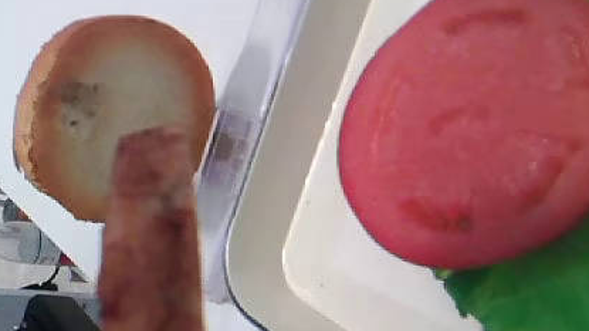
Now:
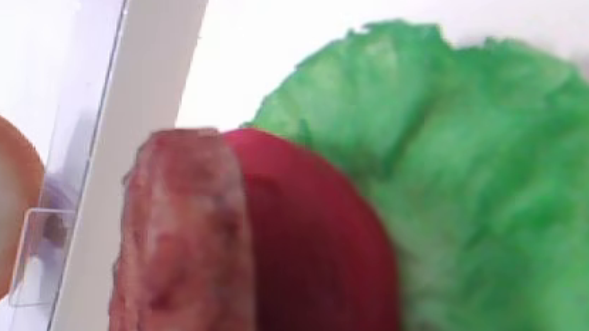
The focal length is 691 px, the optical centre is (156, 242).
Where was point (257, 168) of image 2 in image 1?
[495, 3]
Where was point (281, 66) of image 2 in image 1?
out of view
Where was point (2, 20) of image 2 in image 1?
out of view
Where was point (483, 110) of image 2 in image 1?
out of view
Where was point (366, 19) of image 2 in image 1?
out of view
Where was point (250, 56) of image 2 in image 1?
out of view
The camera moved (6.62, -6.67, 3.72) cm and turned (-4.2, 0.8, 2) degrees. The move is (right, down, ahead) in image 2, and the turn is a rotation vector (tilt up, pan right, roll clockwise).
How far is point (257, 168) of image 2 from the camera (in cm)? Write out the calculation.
In image 1: (495, 3)
Lens distortion: small
With the camera's turn undone = (495, 3) rotated by (4.2, -0.8, -2) degrees = (483, -65)
Disparity in y = -65 - 168 = -233 px
Pixels from centre = -65 - 242 = -307 px
Depth = (focal length * move down - pixels from centre * move ahead) / disparity = (691 * (-6.67) - (-307) * 3.72) / (-233) = (-4608.97 - (-1142.04)) / (-233) = -3466.93 / (-233) = 14.9 cm
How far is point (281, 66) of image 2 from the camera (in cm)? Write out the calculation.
In image 1: out of view, so can't triangulate
Estimated depth ≈ 19.1 cm
